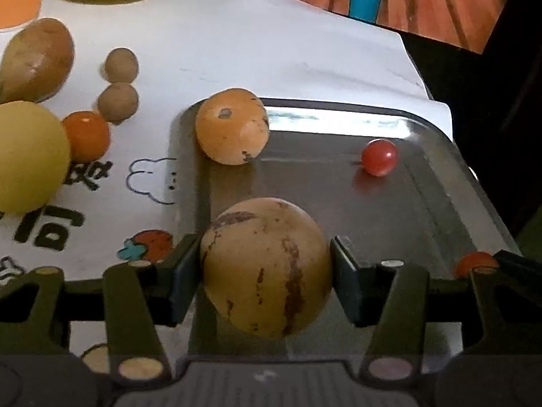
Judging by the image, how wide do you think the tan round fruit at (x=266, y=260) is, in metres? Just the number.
0.043
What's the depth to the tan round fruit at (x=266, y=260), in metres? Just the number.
0.128
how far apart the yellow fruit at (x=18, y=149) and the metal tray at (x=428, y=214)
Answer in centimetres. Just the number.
24.7
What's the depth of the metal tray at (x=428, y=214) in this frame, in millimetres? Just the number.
268
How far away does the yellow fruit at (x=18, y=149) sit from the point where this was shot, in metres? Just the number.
0.175
